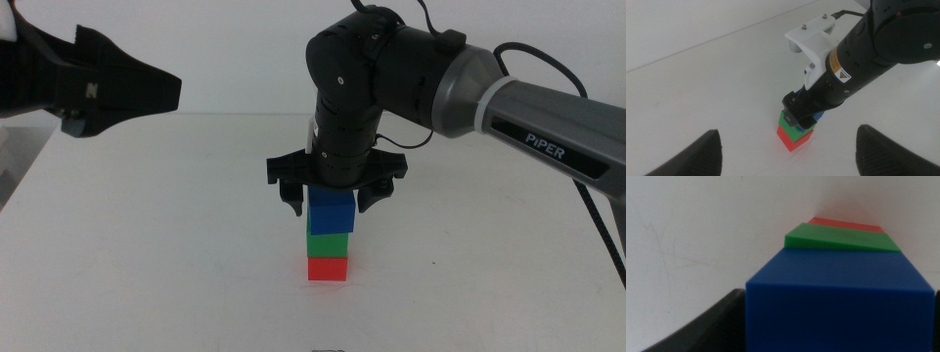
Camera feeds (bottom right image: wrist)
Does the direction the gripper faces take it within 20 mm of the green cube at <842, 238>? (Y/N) Y
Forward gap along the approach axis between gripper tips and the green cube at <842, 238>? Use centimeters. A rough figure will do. roughly 5 cm
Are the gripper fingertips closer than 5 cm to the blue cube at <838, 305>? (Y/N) Y
